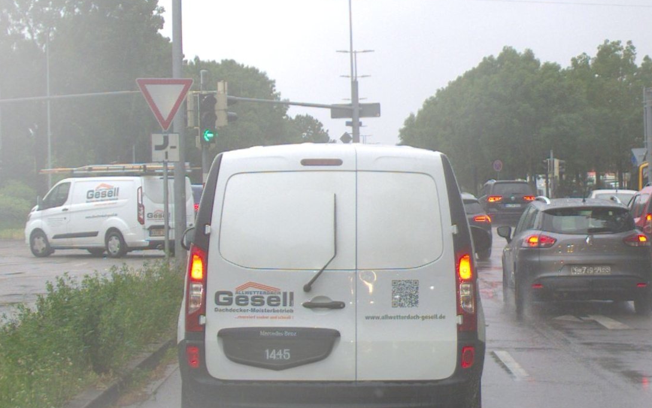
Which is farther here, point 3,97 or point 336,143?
point 3,97

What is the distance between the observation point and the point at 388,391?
36.2ft

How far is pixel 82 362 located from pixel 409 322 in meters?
2.89

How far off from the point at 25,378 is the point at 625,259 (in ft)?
39.7

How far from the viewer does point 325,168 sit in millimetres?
11124

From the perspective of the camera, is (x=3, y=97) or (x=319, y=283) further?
(x=3, y=97)

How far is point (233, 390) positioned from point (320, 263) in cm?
83

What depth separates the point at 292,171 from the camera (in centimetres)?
1113

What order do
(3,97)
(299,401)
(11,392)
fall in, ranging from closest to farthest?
(299,401) < (11,392) < (3,97)

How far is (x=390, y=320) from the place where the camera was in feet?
36.2

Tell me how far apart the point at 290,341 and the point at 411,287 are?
0.71 m

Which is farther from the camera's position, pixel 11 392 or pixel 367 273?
pixel 11 392

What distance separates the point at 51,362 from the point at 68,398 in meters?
1.03

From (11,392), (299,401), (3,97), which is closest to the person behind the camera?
(299,401)

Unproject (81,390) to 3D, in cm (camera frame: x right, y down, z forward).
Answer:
(-160, 122, 1351)

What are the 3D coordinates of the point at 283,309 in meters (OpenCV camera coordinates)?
(-0.23, 0.56, 11.03)

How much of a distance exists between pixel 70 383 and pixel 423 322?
3.00m

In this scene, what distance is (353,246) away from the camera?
11.1 metres

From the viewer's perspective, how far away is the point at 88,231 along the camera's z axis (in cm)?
4978

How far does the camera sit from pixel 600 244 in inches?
961

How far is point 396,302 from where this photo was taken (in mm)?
11069

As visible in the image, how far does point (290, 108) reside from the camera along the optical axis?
36.2ft

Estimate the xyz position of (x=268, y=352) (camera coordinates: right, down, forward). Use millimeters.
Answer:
(-310, 793, 11044)
